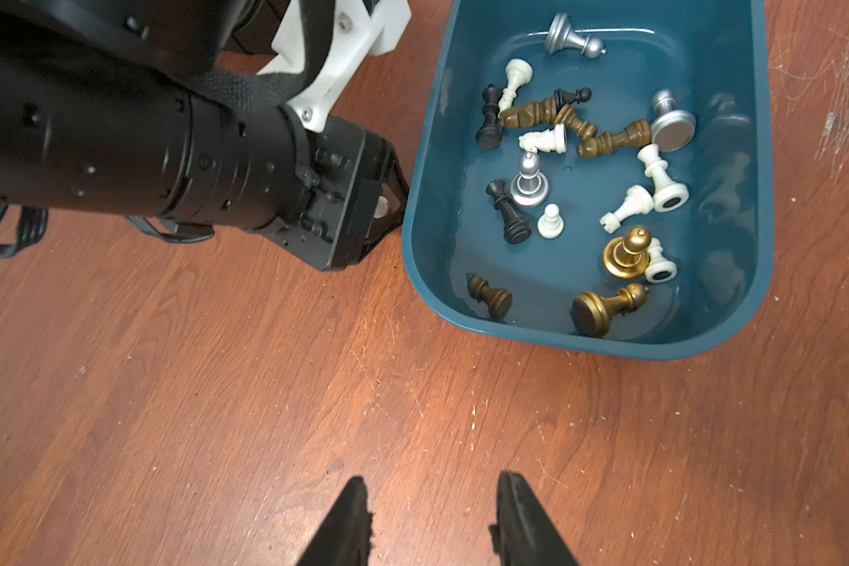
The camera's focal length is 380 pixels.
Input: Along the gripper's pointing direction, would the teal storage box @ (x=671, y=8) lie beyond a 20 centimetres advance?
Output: yes
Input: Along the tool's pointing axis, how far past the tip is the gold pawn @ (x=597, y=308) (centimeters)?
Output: roughly 12.0 centimetres
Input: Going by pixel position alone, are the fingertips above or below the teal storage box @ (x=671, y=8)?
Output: below
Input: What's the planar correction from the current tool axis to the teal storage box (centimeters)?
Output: right 15.0 centimetres; up 12.9 centimetres
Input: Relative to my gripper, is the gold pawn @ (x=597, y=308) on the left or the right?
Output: right
